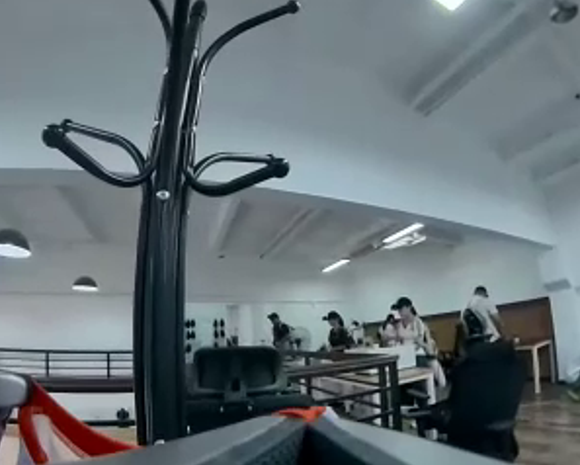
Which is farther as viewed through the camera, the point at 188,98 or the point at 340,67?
the point at 340,67

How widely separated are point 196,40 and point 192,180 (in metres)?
0.261

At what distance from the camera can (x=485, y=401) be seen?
138.8 cm

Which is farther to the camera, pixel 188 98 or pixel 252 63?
pixel 252 63

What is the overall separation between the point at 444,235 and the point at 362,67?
343.5 cm

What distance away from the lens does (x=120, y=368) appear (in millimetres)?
5637

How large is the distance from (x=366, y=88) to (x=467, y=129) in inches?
59.17

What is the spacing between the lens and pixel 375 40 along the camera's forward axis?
94.40 inches

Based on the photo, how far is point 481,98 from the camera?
2767mm

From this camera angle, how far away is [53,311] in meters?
5.429

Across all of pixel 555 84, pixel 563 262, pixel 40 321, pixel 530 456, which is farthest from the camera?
pixel 40 321

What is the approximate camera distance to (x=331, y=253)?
586.2cm

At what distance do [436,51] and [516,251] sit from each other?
356.3cm

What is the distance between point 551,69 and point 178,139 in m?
3.634

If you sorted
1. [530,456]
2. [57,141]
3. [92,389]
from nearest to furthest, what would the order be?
1. [57,141]
2. [92,389]
3. [530,456]

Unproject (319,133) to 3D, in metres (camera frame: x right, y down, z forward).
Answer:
(0.227, -0.789, 2.326)

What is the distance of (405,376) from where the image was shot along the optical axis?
2412 millimetres

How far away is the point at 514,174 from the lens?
3523 mm

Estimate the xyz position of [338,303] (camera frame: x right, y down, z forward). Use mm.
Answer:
(1028, 1491, 6008)

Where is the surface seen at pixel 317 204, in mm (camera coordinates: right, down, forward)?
(204, -215, 2222)

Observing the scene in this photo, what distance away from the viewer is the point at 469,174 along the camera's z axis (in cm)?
299.5

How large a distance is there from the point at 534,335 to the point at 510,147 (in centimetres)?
293.1

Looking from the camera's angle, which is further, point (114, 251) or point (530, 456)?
point (114, 251)
